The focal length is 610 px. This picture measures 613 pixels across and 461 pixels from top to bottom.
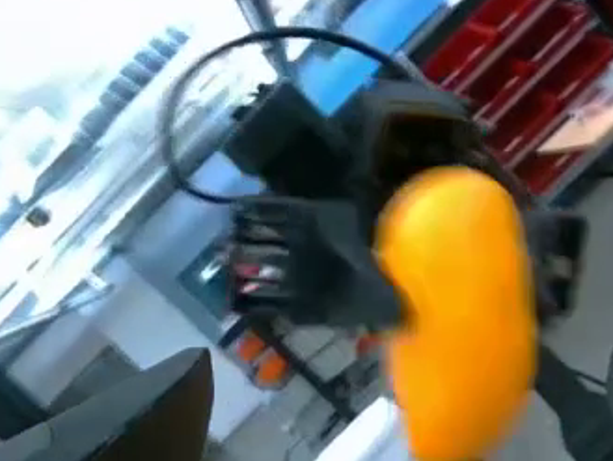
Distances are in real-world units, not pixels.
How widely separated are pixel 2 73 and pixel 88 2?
592mm

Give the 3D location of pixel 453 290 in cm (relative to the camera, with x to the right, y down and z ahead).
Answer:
(5.3, 2.1, 21.1)

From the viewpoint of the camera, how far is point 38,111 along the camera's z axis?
12.351 feet

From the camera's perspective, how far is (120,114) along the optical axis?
13.549ft

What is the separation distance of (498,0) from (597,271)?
7.027ft

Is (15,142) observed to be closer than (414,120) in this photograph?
No

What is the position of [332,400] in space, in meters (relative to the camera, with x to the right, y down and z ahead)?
(0.117, 0.738, 2.570)

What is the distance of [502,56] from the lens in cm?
419.6

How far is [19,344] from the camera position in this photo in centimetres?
472.7

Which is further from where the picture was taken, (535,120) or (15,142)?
(535,120)

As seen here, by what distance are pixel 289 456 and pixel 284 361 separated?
2.479m

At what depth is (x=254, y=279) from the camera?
284mm

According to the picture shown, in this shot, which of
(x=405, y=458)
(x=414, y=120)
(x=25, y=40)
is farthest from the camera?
(x=25, y=40)

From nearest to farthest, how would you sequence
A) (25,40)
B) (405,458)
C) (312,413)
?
1. (405,458)
2. (312,413)
3. (25,40)

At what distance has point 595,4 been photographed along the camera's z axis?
13.578 feet

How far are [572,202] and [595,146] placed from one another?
2.240 meters

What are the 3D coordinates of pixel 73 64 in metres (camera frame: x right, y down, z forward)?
(-1.361, -0.970, 3.700)

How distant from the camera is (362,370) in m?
2.712

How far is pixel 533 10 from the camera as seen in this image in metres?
4.116

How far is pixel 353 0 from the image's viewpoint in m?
4.621

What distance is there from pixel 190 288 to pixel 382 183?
15.157 feet

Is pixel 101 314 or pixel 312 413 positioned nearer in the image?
pixel 312 413

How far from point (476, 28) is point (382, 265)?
4432 mm
